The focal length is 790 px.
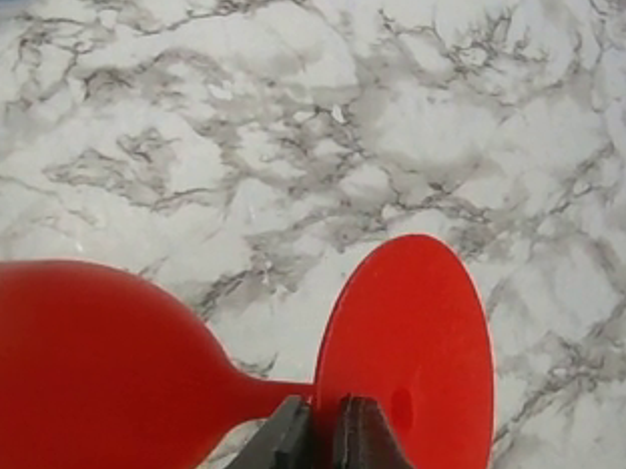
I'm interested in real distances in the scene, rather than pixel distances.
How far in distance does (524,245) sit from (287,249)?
240 mm

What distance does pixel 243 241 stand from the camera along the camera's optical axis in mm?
451

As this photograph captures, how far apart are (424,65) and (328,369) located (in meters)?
0.447

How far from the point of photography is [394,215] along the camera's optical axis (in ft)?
1.740

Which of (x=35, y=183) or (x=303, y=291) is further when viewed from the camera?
(x=303, y=291)

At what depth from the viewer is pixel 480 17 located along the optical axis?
604 mm

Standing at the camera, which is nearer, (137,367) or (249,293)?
(137,367)

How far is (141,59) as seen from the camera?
41.9 centimetres

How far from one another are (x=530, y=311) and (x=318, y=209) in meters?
0.233

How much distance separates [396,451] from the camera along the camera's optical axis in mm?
109

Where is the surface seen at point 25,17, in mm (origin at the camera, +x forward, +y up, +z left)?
(383, 100, 133)

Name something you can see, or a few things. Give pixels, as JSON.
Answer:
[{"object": "red wine glass", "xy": [23, 387]}]

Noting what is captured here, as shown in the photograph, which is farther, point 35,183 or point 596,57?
point 596,57

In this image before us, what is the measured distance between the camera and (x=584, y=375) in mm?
672

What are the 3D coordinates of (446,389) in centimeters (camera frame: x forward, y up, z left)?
(17.0, -3.4, -2.9)

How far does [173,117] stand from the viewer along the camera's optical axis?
428 mm

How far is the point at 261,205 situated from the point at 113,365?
11.17 inches

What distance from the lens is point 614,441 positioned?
701mm
